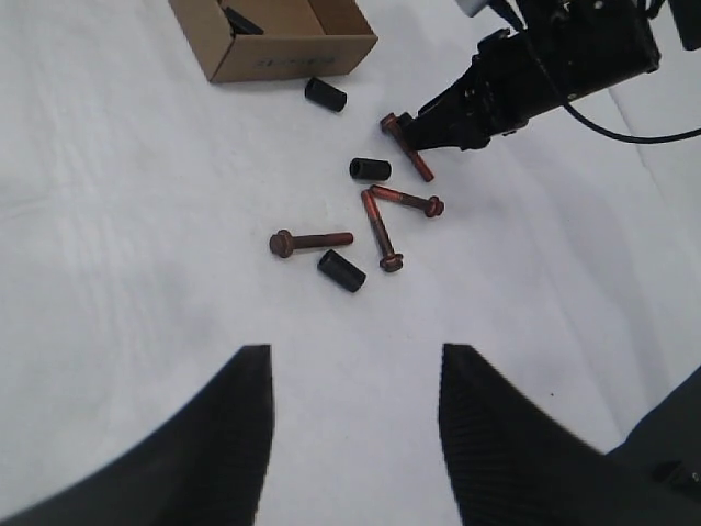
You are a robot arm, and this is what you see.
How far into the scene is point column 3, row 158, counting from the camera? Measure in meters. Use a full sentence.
From the lens, point column 3, row 158 is about 0.31 m away.
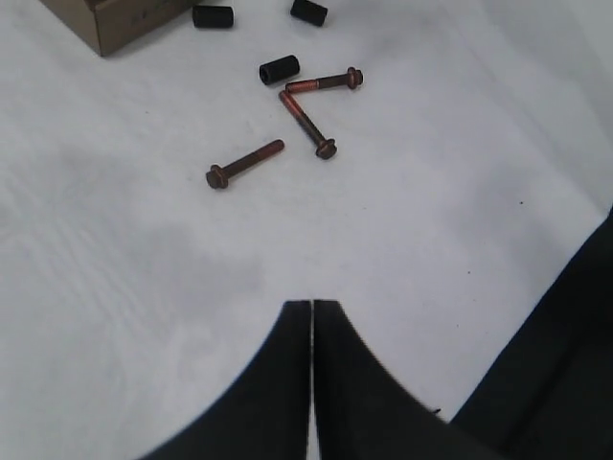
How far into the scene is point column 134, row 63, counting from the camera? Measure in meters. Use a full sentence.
From the lens, point column 134, row 63 is about 0.39 m away.
